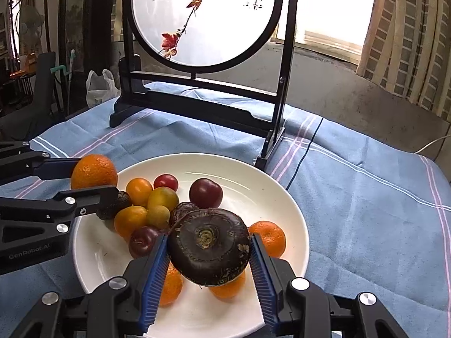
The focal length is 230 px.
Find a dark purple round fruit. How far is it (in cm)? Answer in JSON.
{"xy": [208, 250], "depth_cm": 10.8}
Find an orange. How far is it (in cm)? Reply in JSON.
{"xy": [93, 172], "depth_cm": 16.7}
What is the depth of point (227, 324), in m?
0.173
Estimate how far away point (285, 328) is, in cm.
6.4
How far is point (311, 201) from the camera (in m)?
0.321
